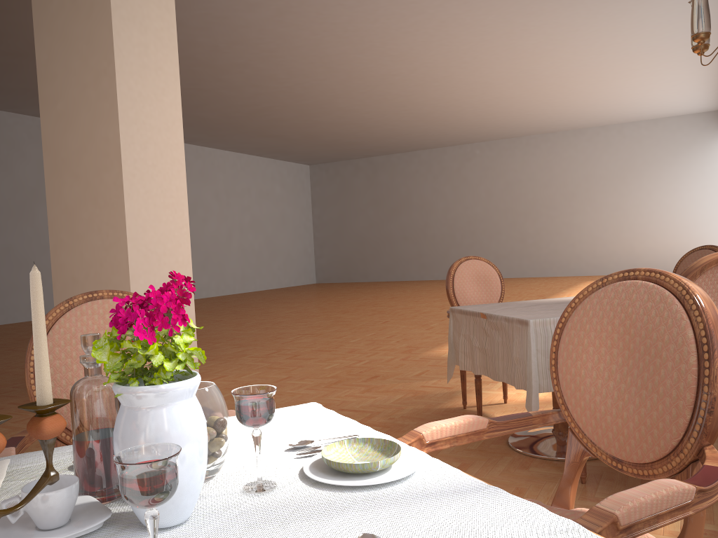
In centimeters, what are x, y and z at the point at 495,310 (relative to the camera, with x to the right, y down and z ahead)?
(65, 16, 298)

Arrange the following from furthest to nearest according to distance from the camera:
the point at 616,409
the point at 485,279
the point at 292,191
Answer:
the point at 292,191 > the point at 485,279 > the point at 616,409

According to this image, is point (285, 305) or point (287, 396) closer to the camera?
point (287, 396)

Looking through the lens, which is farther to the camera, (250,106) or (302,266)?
(302,266)

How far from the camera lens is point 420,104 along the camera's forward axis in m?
12.9

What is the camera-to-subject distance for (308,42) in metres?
8.82

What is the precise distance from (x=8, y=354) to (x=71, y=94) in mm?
4029

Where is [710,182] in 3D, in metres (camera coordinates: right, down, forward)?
(8.75, -2.34, 15.48)

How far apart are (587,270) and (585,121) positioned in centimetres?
399

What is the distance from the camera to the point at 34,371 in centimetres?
150

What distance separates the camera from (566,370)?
4.39 feet

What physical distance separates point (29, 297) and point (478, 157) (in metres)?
12.3

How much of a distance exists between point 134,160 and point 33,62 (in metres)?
5.77

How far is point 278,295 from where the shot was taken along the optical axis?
51.1 ft

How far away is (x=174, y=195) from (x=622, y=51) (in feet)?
26.9

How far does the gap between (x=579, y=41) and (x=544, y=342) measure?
829 centimetres

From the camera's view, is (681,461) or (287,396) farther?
(287,396)

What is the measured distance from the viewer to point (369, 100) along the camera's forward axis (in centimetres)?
1242

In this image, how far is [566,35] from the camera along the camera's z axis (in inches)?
359

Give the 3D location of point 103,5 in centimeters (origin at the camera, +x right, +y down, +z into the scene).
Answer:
(-188, -200, 457)

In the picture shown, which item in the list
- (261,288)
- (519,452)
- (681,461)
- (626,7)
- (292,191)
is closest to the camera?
(681,461)

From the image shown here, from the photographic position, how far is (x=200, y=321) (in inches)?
401

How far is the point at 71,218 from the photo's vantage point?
192 inches
